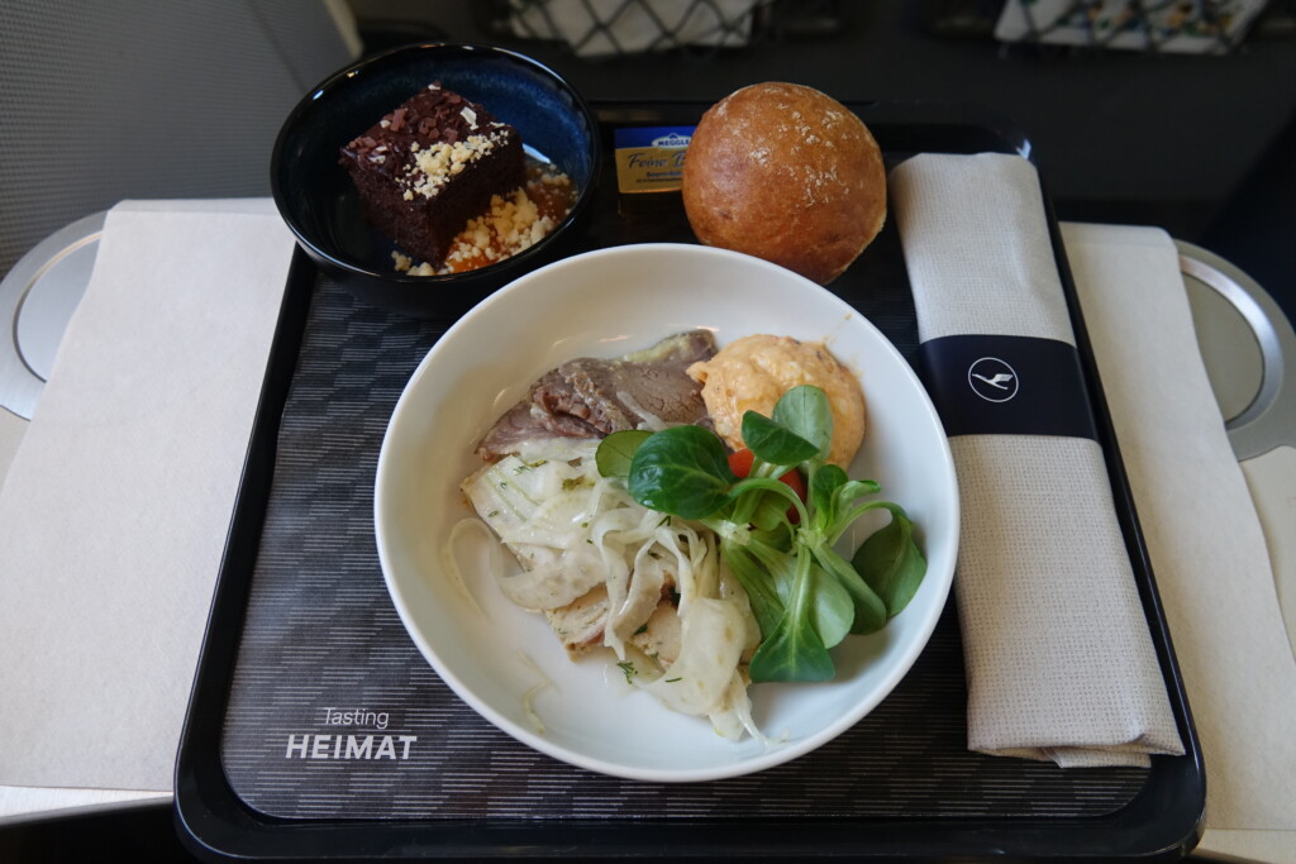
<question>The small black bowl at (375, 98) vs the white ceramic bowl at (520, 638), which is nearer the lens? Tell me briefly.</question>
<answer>The white ceramic bowl is nearer the lens.</answer>
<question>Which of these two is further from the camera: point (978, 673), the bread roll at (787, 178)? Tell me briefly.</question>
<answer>The farther one is the bread roll at (787, 178).</answer>
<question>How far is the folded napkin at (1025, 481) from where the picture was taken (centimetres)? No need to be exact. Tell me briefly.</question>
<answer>Close to 29 cm.</answer>
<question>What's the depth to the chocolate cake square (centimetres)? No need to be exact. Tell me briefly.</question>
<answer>The camera is 31 cm from the chocolate cake square.</answer>
